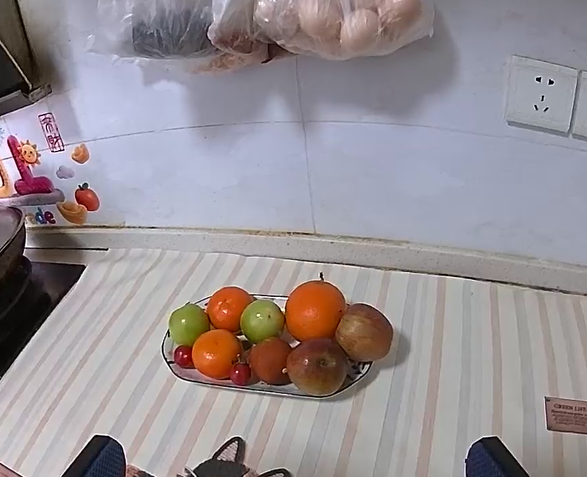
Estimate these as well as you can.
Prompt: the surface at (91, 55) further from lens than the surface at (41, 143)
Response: nope

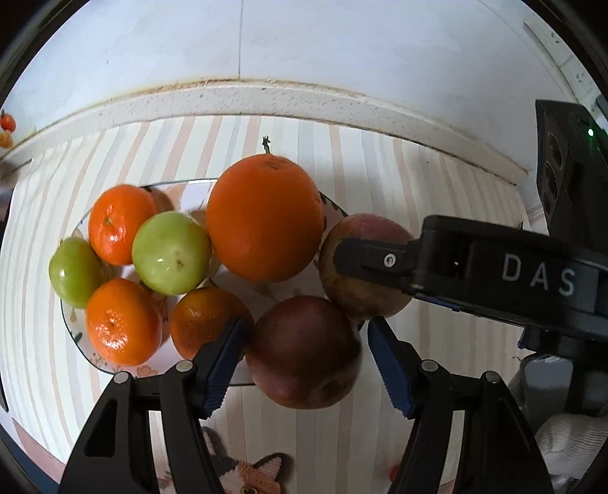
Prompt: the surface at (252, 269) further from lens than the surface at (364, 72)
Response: nope

